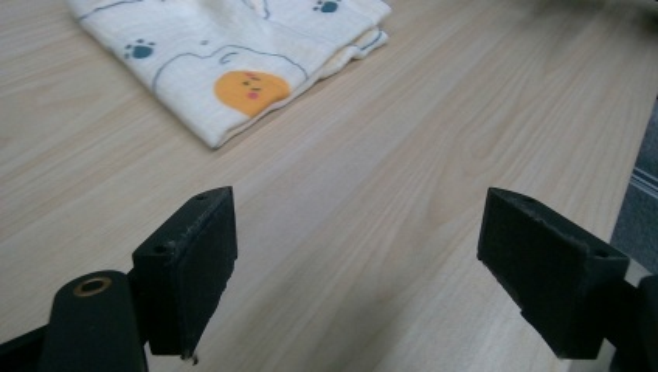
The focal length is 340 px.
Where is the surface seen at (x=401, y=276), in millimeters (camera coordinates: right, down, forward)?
(29, 37, 136)

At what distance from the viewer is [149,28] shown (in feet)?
0.604

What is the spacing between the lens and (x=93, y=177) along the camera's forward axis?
146mm

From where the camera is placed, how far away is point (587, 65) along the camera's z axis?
23.9cm

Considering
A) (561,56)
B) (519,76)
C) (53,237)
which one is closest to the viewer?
(53,237)

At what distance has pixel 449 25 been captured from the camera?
250 mm

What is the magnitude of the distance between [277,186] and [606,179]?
174 millimetres

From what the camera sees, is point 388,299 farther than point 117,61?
No

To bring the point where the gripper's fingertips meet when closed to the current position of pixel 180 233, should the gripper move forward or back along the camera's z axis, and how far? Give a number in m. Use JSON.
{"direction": "back", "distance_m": 0.043}

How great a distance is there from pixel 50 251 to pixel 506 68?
26.7 centimetres

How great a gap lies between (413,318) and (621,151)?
16.7 centimetres

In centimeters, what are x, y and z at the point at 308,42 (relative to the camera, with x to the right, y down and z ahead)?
(-1.2, -8.5, 19.8)

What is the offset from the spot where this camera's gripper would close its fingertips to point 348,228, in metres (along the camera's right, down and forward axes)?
(-0.001, 0.011, 0.032)

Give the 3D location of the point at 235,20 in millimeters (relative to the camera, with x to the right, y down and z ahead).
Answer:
(-55, -98, 198)

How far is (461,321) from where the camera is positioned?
129 millimetres

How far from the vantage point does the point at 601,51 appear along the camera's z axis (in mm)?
250

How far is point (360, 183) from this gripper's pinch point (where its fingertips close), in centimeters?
4.7

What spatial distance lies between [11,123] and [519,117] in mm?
264

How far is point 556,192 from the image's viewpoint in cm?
17.0

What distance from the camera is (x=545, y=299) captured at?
7.4cm

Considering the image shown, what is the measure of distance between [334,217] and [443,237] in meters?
0.049

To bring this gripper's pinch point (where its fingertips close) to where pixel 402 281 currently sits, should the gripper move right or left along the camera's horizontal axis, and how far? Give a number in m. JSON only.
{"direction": "right", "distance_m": 0.020}

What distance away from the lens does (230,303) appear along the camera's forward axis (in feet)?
0.404

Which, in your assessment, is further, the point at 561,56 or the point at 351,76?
the point at 561,56

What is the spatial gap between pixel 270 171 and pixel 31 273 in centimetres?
9.7

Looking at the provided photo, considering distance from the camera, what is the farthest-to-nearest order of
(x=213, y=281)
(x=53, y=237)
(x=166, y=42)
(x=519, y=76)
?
1. (x=519, y=76)
2. (x=166, y=42)
3. (x=53, y=237)
4. (x=213, y=281)
